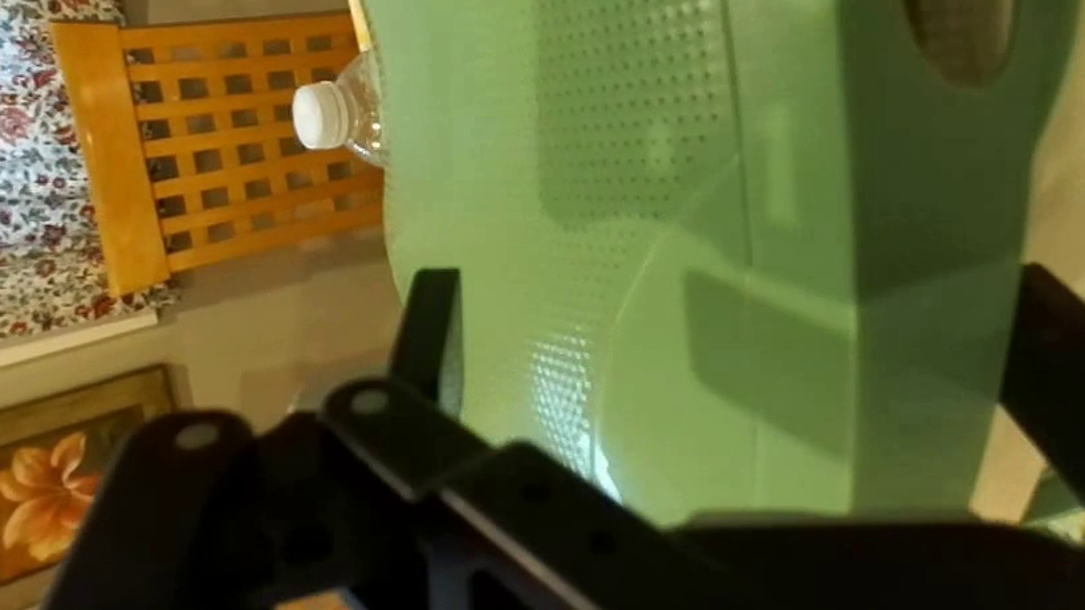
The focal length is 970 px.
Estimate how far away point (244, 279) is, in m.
1.72
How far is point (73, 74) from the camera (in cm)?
146.1
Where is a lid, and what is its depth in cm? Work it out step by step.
Pixel: (317, 105)
Edge pixels: (320, 82), (320, 149)
Size in pixels = 149 − 82 = 67 px
Real size ≈ 2.8 cm
Depth = focal length × real size / size in pixels = 970 × 2.8 / 67 = 40.5 cm
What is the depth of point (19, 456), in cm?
152.6
